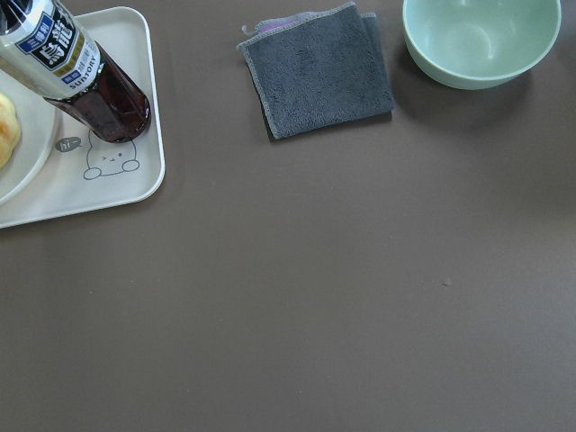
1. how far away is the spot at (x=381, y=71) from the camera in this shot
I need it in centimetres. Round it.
41 centimetres
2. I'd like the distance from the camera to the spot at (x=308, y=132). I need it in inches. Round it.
16 inches
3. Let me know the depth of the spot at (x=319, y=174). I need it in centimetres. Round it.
41 centimetres
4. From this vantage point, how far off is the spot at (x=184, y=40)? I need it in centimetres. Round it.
45 centimetres
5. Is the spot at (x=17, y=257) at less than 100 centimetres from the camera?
yes
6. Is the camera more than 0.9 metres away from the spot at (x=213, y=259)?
no
